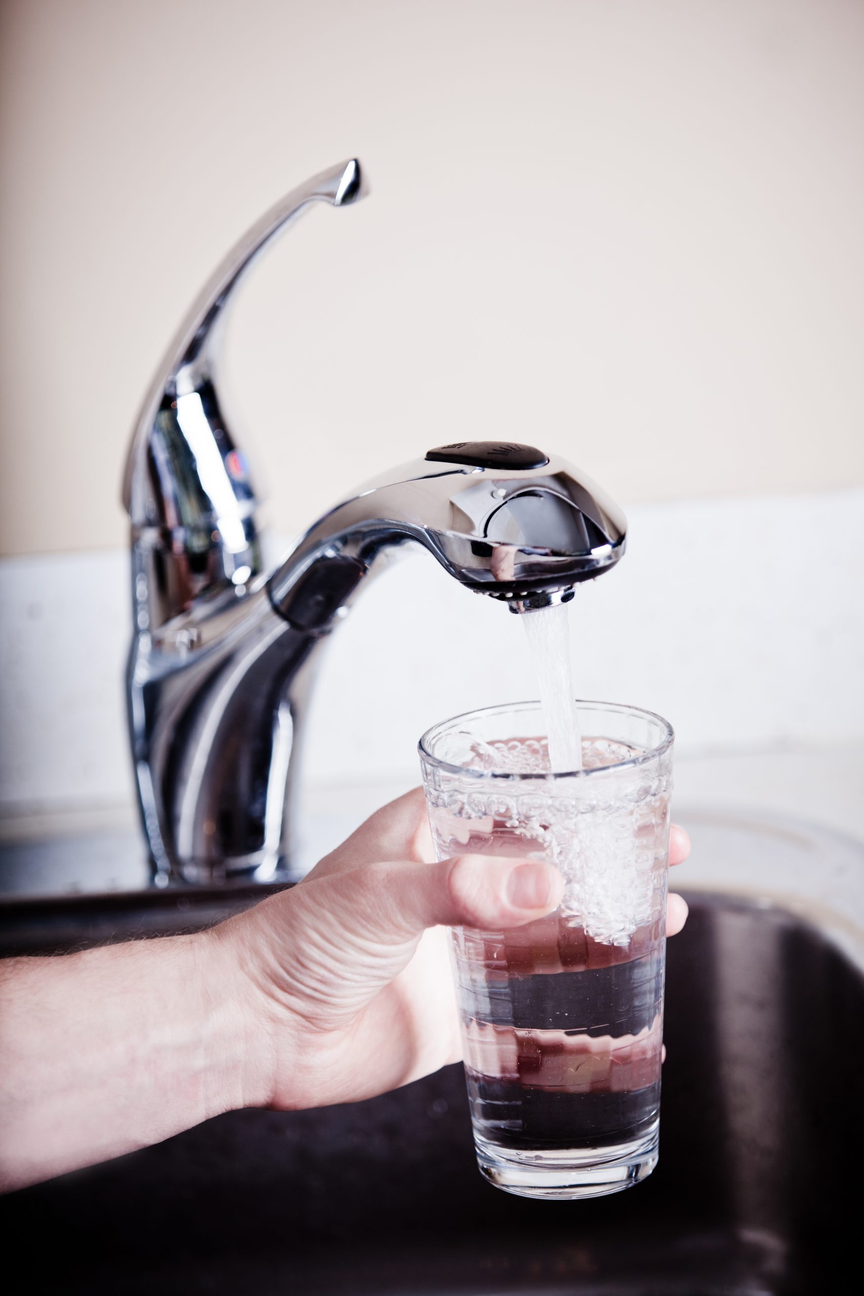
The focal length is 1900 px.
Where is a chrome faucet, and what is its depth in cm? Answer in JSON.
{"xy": [284, 616], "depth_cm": 73.9}
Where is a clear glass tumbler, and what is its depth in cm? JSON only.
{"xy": [568, 958], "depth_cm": 55.3}
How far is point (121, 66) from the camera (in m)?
0.86
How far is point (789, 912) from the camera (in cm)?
75.2
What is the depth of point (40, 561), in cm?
89.9
